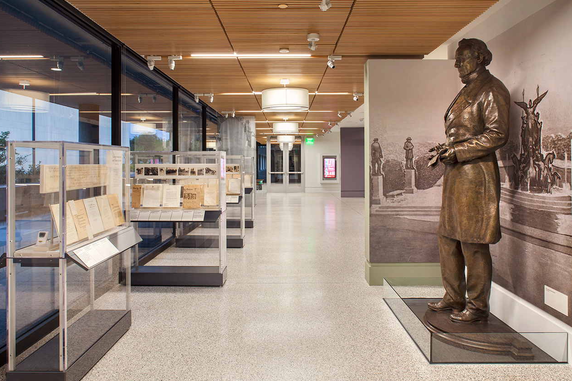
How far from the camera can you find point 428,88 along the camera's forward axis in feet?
16.5

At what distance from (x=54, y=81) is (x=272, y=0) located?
2212 mm

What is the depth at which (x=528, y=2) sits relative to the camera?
11.6ft

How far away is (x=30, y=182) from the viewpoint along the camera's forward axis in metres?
3.15

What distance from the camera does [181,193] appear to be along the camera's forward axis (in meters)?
5.20

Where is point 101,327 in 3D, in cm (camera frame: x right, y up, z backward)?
(-152, -113, -325)

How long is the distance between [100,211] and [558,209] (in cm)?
360

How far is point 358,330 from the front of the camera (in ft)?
11.8

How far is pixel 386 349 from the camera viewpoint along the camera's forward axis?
321 cm

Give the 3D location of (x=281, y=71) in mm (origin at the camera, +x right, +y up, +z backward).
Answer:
(-70, 1993, -6618)

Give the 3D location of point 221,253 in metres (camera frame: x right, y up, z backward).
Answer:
(-0.85, -0.83, -5.19)

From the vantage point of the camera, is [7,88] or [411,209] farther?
[411,209]

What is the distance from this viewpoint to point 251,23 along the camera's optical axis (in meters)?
4.35

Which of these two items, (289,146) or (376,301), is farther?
(289,146)

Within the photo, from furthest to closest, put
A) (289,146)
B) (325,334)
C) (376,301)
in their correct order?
(289,146)
(376,301)
(325,334)

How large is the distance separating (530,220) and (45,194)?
408 cm

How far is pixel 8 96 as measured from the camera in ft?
10.5

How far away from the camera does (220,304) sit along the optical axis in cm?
435

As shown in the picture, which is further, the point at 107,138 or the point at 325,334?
the point at 107,138

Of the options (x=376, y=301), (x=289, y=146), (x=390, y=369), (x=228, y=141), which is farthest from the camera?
(x=289, y=146)

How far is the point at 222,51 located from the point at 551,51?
387cm

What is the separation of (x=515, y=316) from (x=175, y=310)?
3.35m

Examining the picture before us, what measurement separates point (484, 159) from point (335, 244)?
15.6 feet
